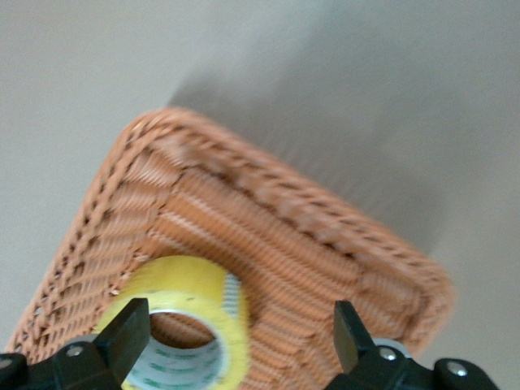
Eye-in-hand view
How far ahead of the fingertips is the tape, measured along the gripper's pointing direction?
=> approximately 0.056 m
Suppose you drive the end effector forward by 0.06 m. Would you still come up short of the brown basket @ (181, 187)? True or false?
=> true
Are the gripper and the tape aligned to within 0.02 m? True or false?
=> false
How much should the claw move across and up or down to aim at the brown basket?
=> 0.054 m to the left, 0.063 m up
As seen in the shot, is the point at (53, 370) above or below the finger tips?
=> below
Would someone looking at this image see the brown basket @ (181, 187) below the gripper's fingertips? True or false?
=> false
